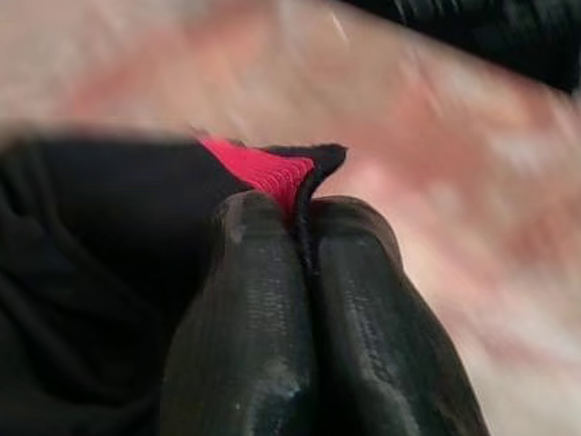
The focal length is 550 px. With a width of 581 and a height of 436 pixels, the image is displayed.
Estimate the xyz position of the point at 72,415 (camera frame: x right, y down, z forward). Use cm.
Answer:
(-7.2, 6.5, 18.2)

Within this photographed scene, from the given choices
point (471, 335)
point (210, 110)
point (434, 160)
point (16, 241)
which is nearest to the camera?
point (16, 241)

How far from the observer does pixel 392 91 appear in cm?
36.5

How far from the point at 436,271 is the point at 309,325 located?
20.7cm

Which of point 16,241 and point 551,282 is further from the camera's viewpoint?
point 551,282

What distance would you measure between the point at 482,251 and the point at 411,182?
0.056 metres

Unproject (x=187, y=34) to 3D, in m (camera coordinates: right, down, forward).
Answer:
(-0.089, -0.159, 0.463)

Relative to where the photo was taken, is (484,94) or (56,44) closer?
(484,94)

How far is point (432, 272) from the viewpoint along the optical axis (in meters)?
0.259

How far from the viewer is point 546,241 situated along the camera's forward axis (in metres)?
0.266

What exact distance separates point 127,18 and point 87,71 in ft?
0.339

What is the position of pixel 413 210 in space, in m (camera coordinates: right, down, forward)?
(0.062, -0.004, 0.287)

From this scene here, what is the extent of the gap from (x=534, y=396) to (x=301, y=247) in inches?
6.97

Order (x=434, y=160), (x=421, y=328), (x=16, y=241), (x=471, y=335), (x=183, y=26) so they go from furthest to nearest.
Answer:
1. (x=183, y=26)
2. (x=434, y=160)
3. (x=471, y=335)
4. (x=16, y=241)
5. (x=421, y=328)

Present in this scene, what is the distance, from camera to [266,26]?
45.5cm

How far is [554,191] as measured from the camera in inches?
11.29

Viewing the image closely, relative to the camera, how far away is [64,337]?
199 millimetres

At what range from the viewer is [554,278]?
0.824 feet

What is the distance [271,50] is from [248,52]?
1.9 cm

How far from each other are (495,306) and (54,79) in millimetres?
376

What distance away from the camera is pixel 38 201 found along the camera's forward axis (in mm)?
207

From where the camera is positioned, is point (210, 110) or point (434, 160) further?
point (210, 110)

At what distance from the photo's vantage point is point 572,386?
217mm
